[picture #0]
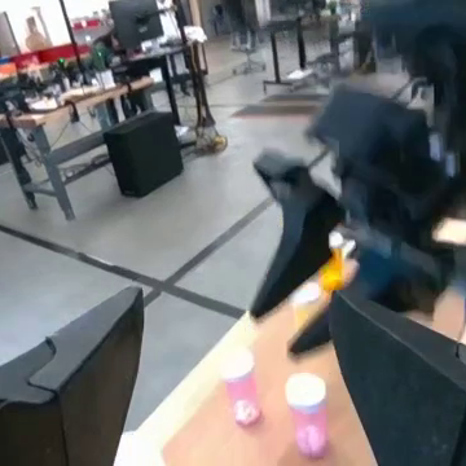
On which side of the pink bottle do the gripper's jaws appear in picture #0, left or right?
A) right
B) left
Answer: B) left
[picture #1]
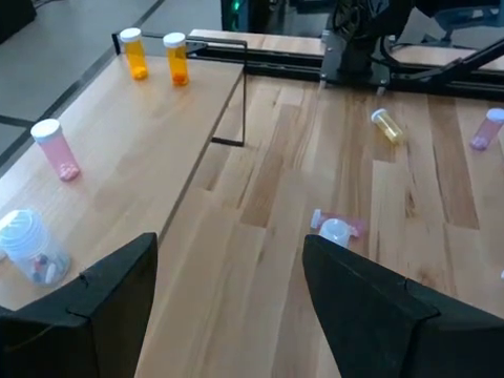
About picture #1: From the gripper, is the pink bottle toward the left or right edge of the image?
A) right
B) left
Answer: B) left
